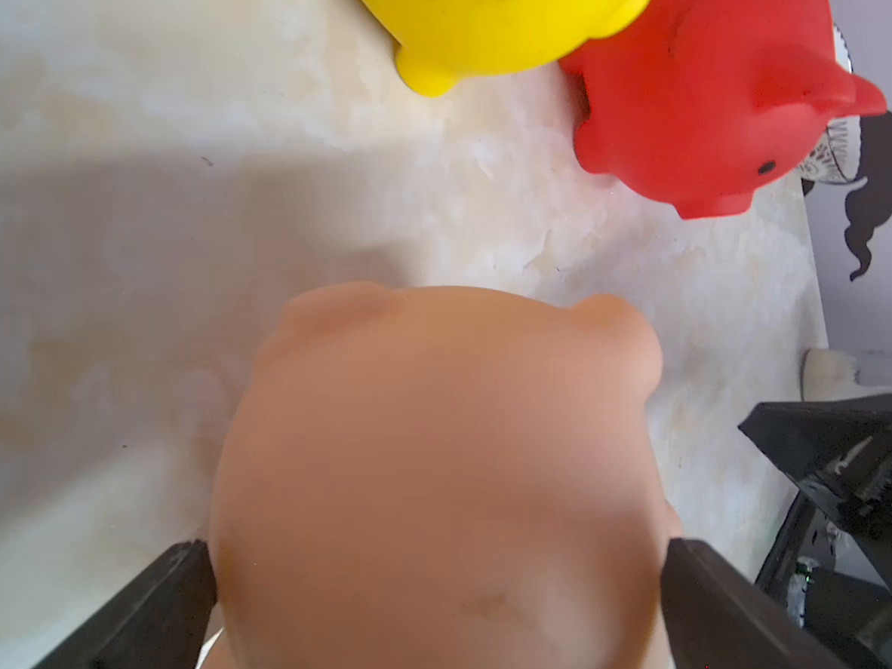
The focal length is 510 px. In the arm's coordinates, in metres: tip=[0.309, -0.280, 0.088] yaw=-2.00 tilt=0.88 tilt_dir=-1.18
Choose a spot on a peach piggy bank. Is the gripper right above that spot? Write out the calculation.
Peach piggy bank: pixel (453, 572)
Going straight down, the gripper lands at: (431, 574)
Gap right in the picture ≈ -0.009 m (measured parallel to the ground, though from here the point appears right of the landing spot)
Gap up in the picture ≈ 0.007 m
Picture right, in the arm's axes = (cos(yaw), sin(yaw)) = (cos(-2.00), sin(-2.00)) = (-0.416, -0.909)
Picture up, in the arm's axes = (-sin(yaw), cos(yaw)) = (0.909, -0.416)
Move = gap right · picture right + gap up · picture up = -0.009 · (-0.416, -0.909) + 0.007 · (0.909, -0.416) = (0.010, 0.005) m
Goal = tip + move = (0.309, -0.280) + (0.010, 0.005) = (0.319, -0.275) m
Length of the move = √(0.010² + 0.005²) = 0.011 m
Lined up (within 0.02 m)? 0.011 < 0.02, so yes
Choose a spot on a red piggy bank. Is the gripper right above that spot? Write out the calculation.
Red piggy bank: pixel (721, 87)
Going straight down, the gripper lands at: (431, 574)
Gap right in the picture ≈ 0.146 m
Gap up in the picture ≈ 0.136 m
Picture right, in the arm's axes = (cos(yaw), sin(yaw)) = (cos(-2.00), sin(-2.00)) = (-0.416, -0.909)
Picture up, in the arm's axes = (-sin(yaw), cos(yaw)) = (0.909, -0.416)
Move = gap right · picture right + gap up · picture up = 0.146 · (-0.416, -0.909) + 0.136 · (0.909, -0.416) = (0.063, -0.189) m
Goal = tip + move = (0.309, -0.280) + (0.063, -0.189) = (0.372, -0.469) m
Length of the move = √(0.063² + (-0.189)²) = 0.199 m
Lined up (within 0.02 m)? 0.199 ≥ 0.02, so no
